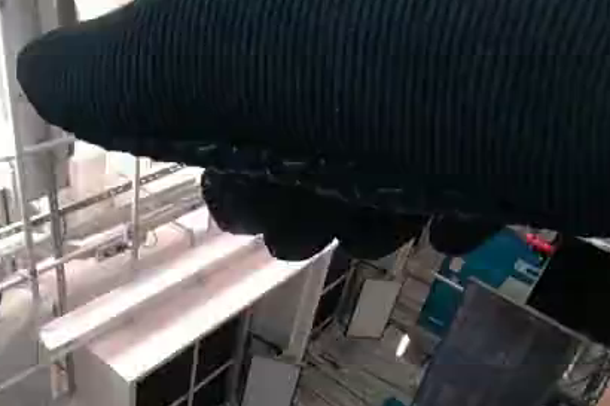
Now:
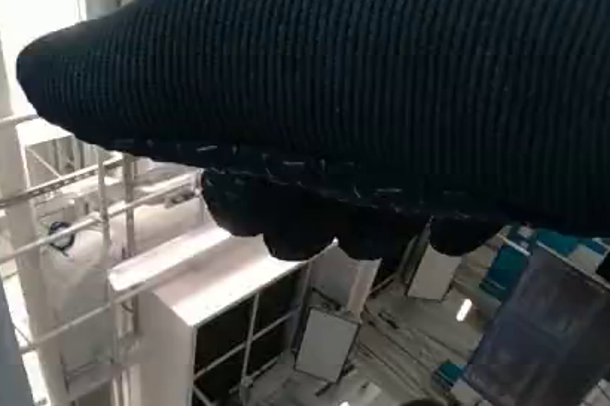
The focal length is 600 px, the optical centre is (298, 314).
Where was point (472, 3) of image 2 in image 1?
on the gripper
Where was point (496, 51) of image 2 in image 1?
on the gripper
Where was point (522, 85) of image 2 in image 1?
on the gripper
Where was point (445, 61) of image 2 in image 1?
on the gripper
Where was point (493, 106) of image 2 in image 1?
on the gripper
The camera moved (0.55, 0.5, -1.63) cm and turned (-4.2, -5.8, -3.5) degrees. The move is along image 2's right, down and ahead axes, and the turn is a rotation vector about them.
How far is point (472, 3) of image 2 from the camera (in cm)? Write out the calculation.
Match in image 1: it moves with the camera, so can't triangulate
Depth ~ 5.7 cm
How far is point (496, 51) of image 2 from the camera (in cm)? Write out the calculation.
Match in image 1: it moves with the camera, so can't triangulate
Depth ~ 5.7 cm
